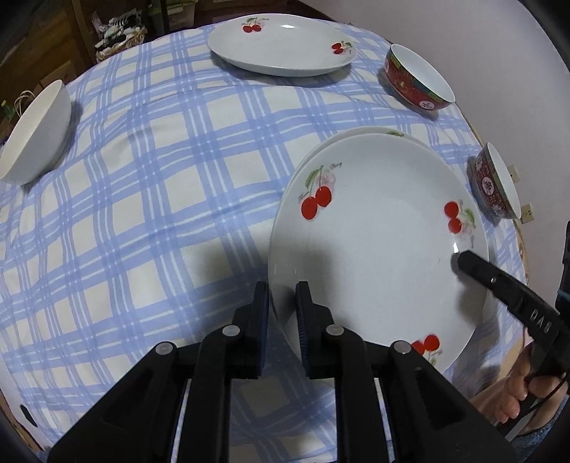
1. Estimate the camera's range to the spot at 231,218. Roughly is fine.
15 cm
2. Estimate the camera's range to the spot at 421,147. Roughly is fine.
14 cm
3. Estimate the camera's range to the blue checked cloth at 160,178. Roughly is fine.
15 cm
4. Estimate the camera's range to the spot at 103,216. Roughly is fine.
13 cm
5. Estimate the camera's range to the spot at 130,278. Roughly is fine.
13 cm
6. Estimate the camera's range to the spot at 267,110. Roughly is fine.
16 cm
